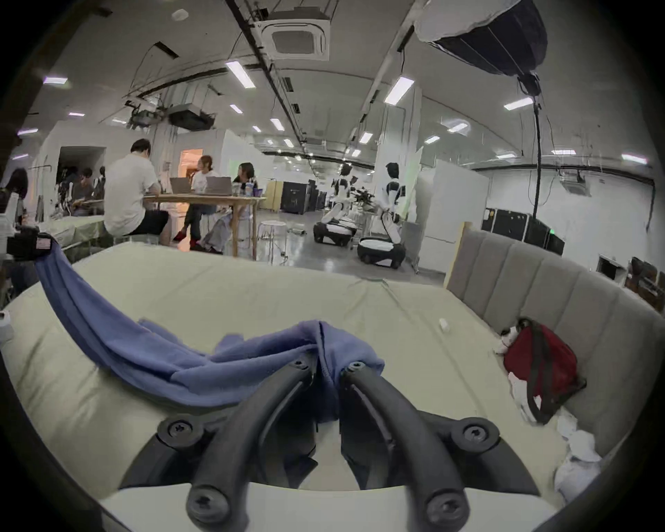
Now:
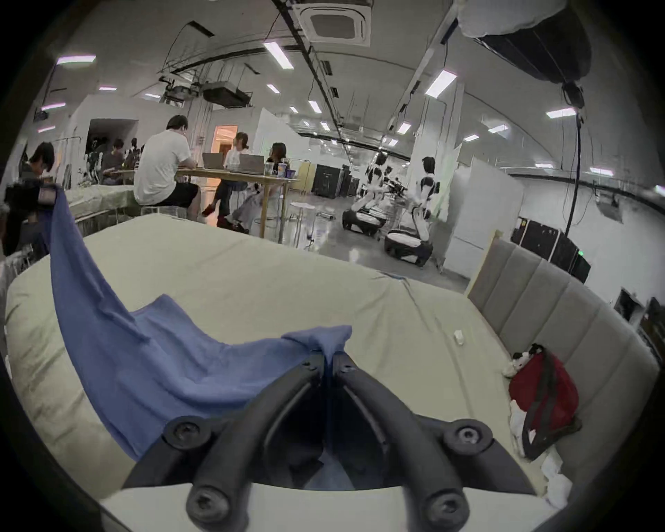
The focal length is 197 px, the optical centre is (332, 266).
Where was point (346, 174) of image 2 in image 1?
[312, 189]
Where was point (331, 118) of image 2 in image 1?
[294, 135]
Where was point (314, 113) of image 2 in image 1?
[277, 131]
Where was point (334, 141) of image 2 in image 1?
[298, 157]
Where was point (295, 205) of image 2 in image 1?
[266, 224]
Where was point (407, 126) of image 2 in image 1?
[369, 135]
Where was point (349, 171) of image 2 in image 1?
[316, 185]
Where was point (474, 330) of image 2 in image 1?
[458, 318]
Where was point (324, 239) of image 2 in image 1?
[297, 255]
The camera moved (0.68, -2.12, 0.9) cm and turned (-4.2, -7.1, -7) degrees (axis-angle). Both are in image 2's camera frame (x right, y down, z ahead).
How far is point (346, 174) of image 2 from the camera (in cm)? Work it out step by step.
In image 1: (312, 189)
Lens distortion: small
Corrected for the turn = (312, 189) rotated by (4.2, 7.1, 7) degrees = (347, 172)
Shift in y = 172 − 174 = -2 px, too small to triangulate
Depth ≈ 733.9 cm
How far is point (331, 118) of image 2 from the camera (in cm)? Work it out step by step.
In image 1: (294, 135)
Lens distortion: too large to triangulate
Depth ≈ 667.2 cm
